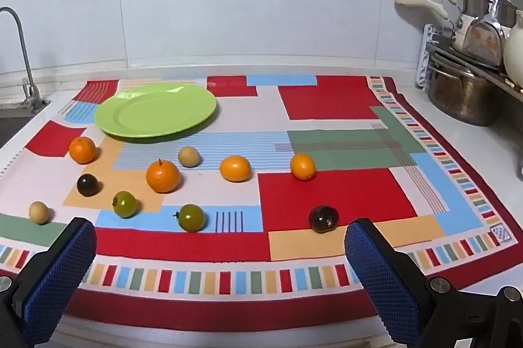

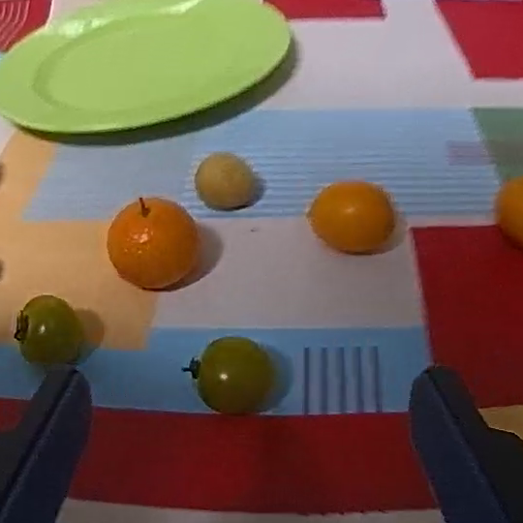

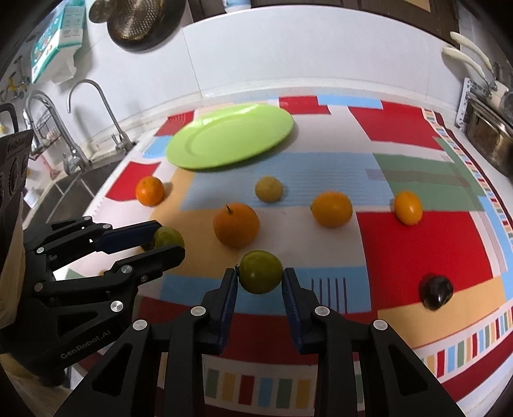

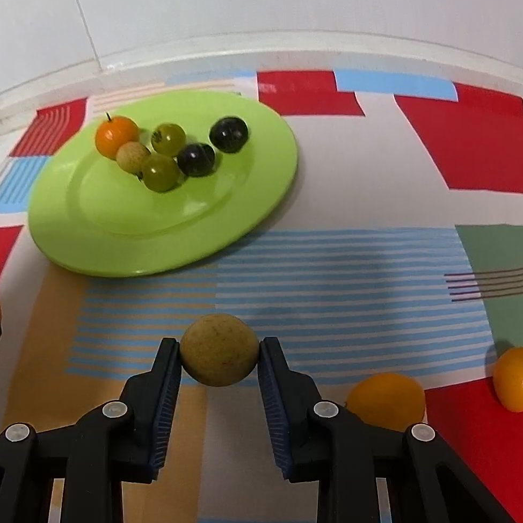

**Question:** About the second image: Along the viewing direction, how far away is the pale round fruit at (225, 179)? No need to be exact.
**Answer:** 11 in, roughly.

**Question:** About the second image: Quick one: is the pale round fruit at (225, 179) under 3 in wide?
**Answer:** Yes.

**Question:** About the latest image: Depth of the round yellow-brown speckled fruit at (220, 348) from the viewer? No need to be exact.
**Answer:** It's 4 in away.

